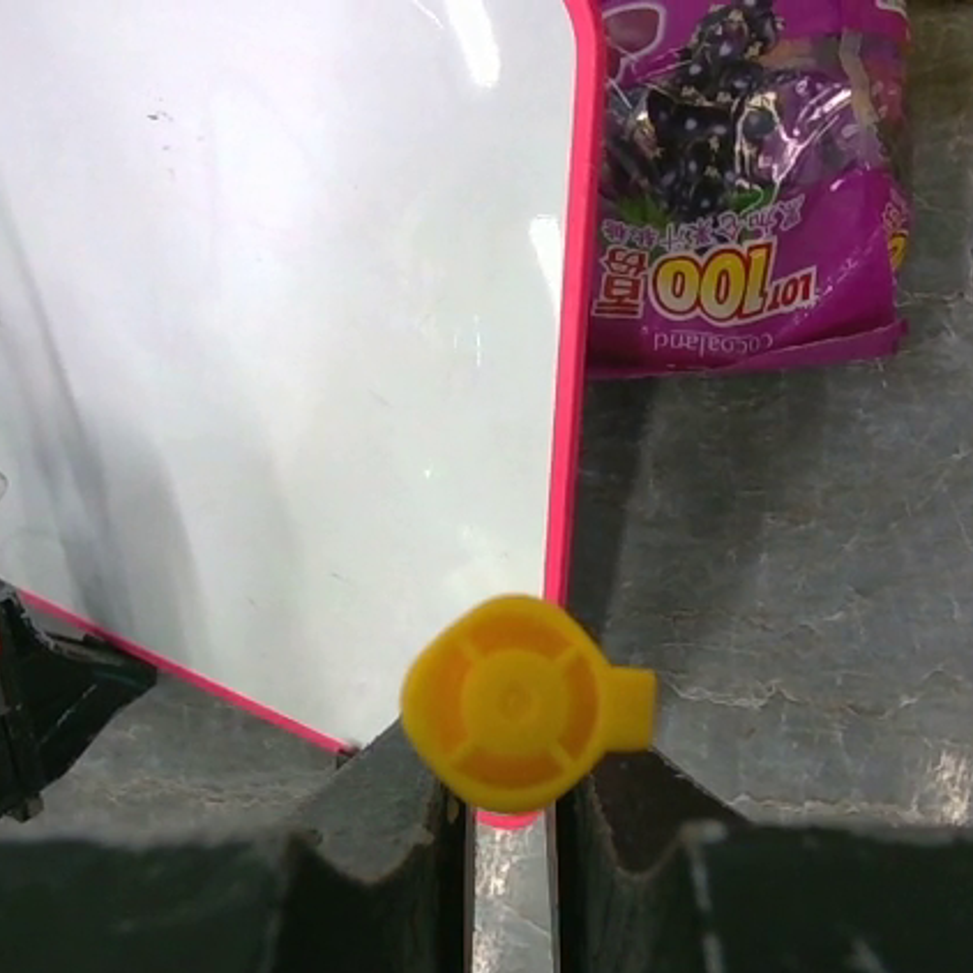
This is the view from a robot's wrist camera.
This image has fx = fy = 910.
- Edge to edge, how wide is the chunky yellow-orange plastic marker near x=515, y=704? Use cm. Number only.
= 2.0
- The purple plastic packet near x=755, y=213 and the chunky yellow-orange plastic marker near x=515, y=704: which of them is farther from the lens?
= purple plastic packet
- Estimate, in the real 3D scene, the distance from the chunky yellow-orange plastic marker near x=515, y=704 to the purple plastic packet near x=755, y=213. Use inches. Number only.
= 10.6
